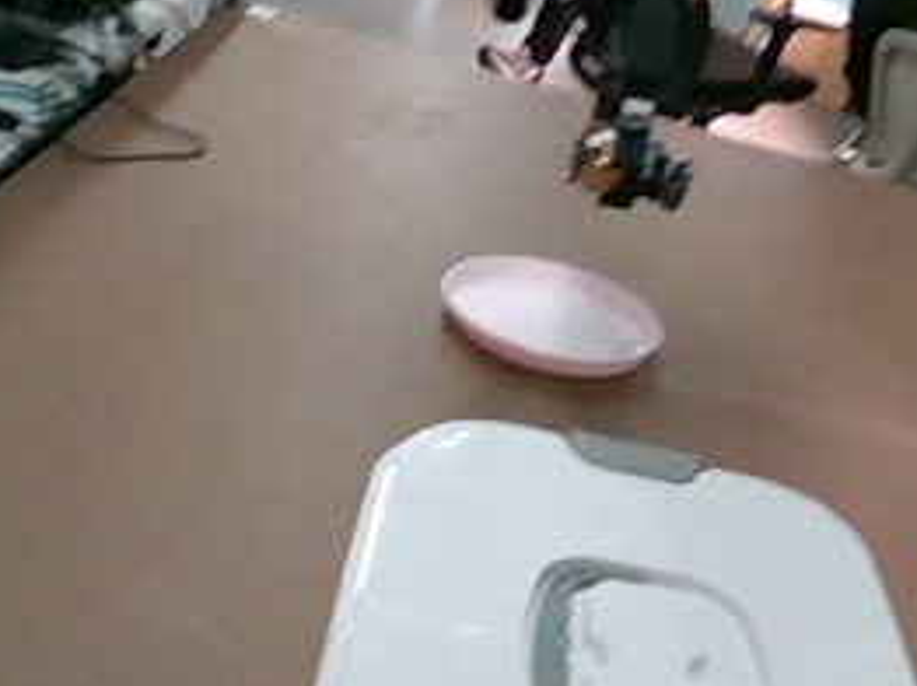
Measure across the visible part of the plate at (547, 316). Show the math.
Actual size ≈ 18.0 cm
Opposite edges: (444, 290), (658, 343)
Apparent size = √((658 − 444)² + (343 − 290)²) = 220 px
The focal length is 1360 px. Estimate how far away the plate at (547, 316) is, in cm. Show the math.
Depth = focal length × actual size ÷ apparent size = 1360 × 18.0 ÷ 220 = 111.3 cm
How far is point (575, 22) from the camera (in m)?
0.91
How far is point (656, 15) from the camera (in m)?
0.88
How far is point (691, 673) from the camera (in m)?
0.51
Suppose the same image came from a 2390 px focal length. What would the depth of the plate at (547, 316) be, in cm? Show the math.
Depth = focal length × actual size ÷ apparent size = 2390 × 18.0 ÷ 220 = 195.5 cm
